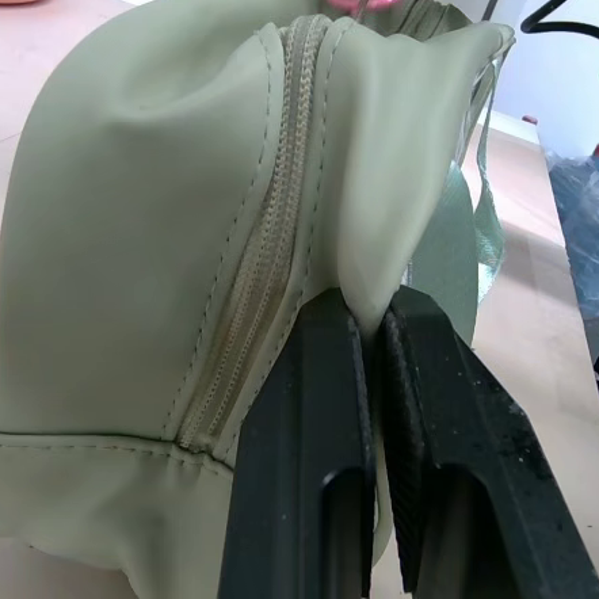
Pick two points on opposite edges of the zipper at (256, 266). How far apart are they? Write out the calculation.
Real size ≈ 8.6 cm
Opposite edges: (211, 446), (320, 15)
Apparent size = sqrt((320 - 211)^2 + (446 - 15)^2) = 445 px
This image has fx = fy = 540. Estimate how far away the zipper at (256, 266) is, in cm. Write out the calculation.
Depth = focal length * real size / apparent size = 540 * 8.6 / 445 = 10.4 cm
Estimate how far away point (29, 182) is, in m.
0.096
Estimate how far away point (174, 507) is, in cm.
10.8
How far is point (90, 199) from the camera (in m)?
0.094
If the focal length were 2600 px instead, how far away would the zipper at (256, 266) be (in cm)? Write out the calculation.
Depth = focal length * real size / apparent size = 2600 * 8.6 / 445 = 50.2 cm
